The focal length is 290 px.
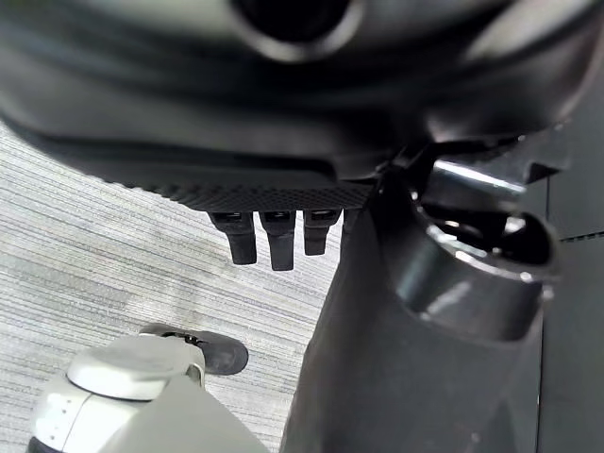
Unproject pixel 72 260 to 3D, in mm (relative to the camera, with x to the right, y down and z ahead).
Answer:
(-413, 39, 488)

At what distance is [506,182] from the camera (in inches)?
2.38

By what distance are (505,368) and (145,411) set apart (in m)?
0.196

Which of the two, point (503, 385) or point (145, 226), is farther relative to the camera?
point (145, 226)

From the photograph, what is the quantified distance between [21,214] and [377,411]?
63.0cm

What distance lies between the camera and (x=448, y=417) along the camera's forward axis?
7.1 cm

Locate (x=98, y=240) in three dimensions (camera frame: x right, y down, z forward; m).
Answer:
(-0.379, 0.004, 0.502)

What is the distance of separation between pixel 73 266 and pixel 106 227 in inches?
3.20

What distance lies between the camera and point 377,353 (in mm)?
74

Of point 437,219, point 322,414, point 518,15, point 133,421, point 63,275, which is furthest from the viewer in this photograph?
point 63,275

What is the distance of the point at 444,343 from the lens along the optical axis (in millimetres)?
65

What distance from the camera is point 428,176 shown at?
0.061 m

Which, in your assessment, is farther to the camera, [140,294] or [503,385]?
[140,294]

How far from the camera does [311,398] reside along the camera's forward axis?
0.311 ft

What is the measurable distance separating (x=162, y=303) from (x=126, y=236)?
136 mm

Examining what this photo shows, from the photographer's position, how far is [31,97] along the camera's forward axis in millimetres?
50

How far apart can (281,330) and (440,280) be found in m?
0.591

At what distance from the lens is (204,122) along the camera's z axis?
55 millimetres

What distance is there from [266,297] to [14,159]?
48.0 centimetres

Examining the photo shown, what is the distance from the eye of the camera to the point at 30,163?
469 mm

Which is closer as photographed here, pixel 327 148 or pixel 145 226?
pixel 327 148

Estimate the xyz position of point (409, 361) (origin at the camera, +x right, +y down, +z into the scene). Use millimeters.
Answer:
(22, 30, 70)

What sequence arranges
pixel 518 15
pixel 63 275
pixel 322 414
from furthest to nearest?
1. pixel 63 275
2. pixel 322 414
3. pixel 518 15
